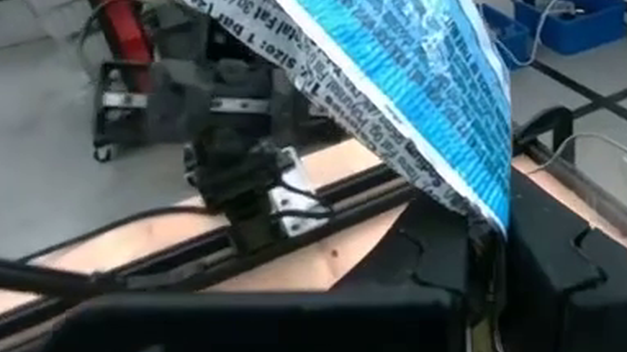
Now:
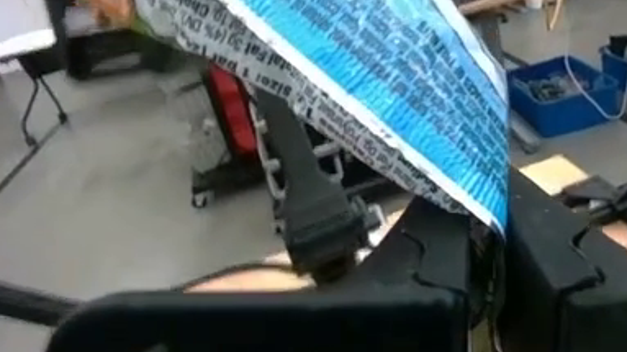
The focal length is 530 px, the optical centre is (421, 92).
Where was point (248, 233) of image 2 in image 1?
[158, 184]
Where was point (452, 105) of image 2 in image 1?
moved
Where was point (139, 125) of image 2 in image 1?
[27, 75]
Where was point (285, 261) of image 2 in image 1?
[197, 204]
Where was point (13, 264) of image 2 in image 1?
out of view
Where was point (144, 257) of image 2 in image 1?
[42, 214]
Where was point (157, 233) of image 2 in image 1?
[56, 188]
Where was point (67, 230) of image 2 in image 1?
out of view
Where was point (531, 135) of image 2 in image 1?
hidden
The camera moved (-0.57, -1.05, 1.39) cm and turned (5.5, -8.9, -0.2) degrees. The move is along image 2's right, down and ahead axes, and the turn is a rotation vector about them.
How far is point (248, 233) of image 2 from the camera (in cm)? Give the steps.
Same point in image 1: (158, 184)
Lens distortion: small
With the camera's turn undone = (158, 184) rotated by (-5.5, 8.9, 0.2) degrees = (249, 229)
Parallax in y = 229 - 233 = -4 px, too small to triangulate
Depth ≈ 233.2 cm
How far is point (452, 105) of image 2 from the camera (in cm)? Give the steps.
Same point in image 1: it moved, so can't triangulate
Depth ≈ 9.0 cm
